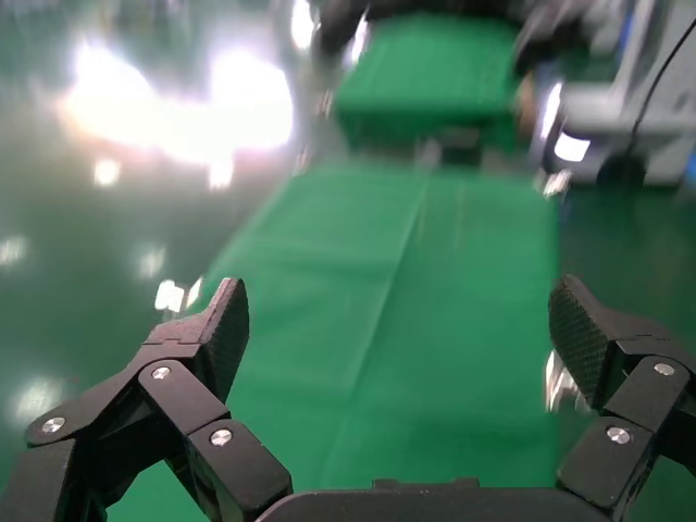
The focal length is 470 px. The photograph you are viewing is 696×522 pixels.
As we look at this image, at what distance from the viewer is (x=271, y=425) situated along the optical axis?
58.4 centimetres

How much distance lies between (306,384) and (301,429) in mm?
63

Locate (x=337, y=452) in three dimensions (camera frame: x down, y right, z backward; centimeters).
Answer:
(22.7, -1.2, -55.5)

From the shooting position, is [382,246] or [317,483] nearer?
[317,483]

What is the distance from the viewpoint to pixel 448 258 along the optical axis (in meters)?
0.800

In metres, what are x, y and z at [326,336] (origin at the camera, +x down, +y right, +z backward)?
(0.109, -0.030, -0.683)

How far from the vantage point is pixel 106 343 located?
712mm

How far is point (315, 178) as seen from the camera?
0.974 metres

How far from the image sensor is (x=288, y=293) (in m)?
0.746

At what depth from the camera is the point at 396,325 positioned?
0.693 m

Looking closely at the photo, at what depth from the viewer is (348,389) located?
61.6 centimetres

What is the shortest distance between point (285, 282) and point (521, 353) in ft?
1.223

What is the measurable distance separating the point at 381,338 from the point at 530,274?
283mm

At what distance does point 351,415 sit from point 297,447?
0.250 ft

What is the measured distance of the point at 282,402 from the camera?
0.607 metres

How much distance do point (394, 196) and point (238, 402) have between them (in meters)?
0.504

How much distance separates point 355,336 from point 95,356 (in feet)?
1.237

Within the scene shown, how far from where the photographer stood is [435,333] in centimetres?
68.2

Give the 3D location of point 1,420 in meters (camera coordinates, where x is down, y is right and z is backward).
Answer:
(0.205, -0.445, -0.620)

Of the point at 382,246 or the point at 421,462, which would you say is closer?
the point at 421,462
